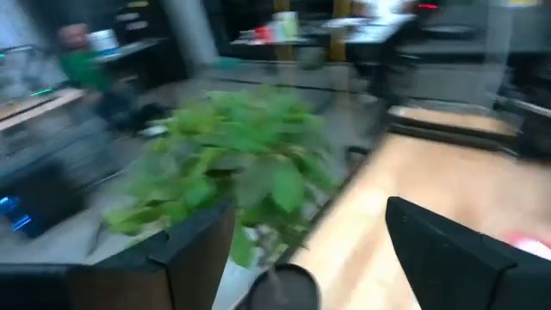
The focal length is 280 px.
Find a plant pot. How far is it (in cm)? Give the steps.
Pixel: (299, 284)
Edges: (251, 286), (318, 286)
Span in the image = 318 - 251 = 67 px
True span: about 10.9 cm
Depth = focal length * true span / span in the image = 280 * 10.9 / 67 = 45.6 cm
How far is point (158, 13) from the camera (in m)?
3.237
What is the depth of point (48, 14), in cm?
252.7
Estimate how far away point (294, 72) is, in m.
3.993
